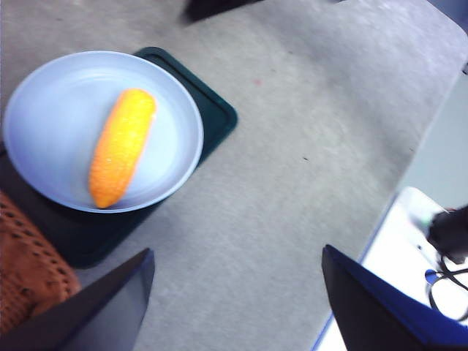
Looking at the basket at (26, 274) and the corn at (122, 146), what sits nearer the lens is the basket.
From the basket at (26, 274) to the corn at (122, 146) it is 5.8 inches.
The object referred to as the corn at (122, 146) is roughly 5.7 inches long.
